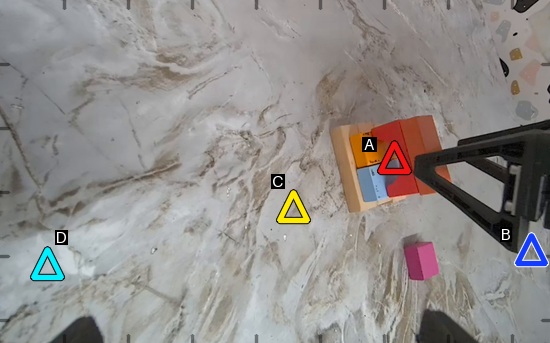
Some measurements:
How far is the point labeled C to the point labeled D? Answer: 17.3 centimeters
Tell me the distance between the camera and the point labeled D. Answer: 18.3 centimeters
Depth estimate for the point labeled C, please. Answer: 29.1 centimeters
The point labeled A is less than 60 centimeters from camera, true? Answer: yes
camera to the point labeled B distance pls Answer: 57.8 centimeters
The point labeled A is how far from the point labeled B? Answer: 42.6 centimeters
